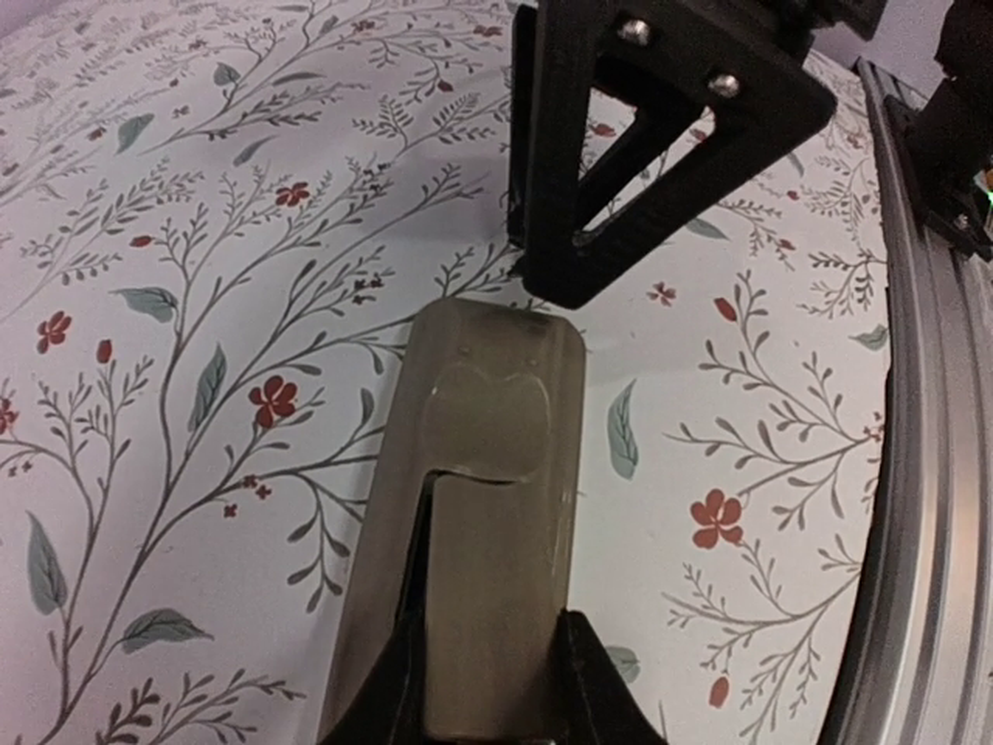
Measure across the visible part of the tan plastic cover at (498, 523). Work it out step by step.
Real size: about 4.6 cm
Opposite edges: (366, 514), (572, 529)
Size in pixels = sqrt((572 - 366)^2 + (529 - 514)^2) = 207 px
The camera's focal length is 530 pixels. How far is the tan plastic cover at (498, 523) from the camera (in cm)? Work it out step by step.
Distance from the camera = focal length * real size / size in pixels = 530 * 4.6 / 207 = 11.8 cm
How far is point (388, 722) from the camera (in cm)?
5.8
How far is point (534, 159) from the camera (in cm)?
10.2
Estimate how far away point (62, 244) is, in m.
0.164
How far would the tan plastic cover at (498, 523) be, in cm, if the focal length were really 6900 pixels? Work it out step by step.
Distance from the camera = focal length * real size / size in pixels = 6900 * 4.6 / 207 = 153.3 cm
